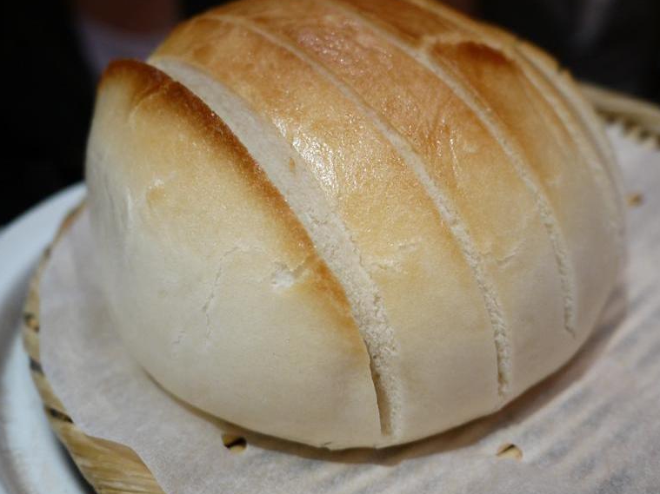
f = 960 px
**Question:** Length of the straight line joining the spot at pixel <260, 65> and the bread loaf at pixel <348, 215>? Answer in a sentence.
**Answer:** My estimate is 2.3 in.

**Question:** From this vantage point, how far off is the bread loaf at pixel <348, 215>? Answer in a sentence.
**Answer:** The bread loaf at pixel <348, 215> sits about 10.4 in away.

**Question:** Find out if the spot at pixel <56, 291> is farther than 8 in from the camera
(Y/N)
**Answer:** Y.

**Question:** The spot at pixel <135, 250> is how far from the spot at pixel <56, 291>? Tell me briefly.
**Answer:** Estimated: 3.0 in.

